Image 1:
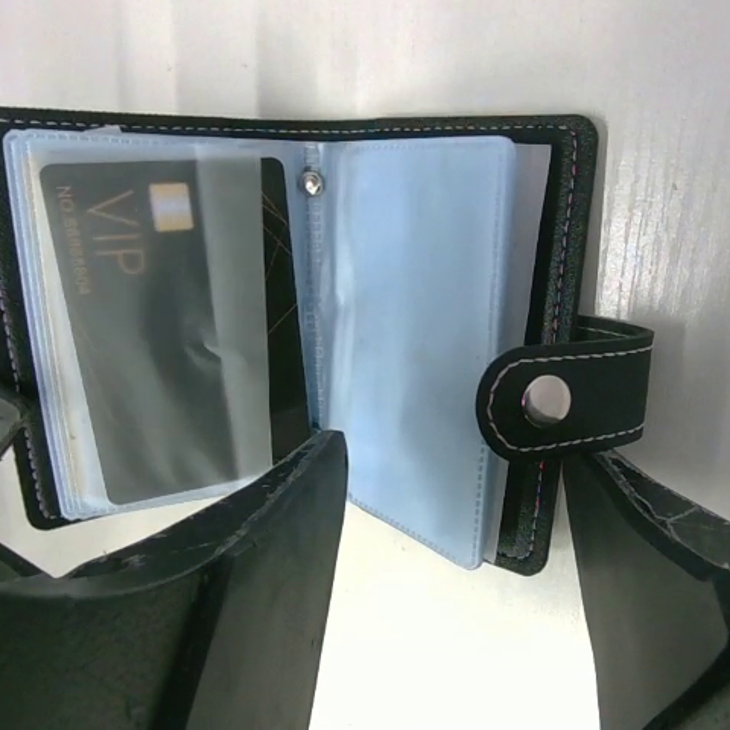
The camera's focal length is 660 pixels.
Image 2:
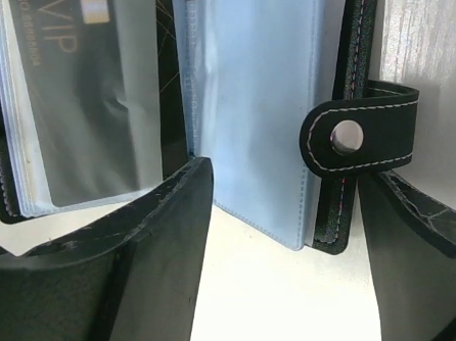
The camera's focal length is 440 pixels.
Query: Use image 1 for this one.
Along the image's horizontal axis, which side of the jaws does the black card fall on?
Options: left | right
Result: left
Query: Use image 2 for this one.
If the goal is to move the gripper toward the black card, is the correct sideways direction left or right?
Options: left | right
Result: left
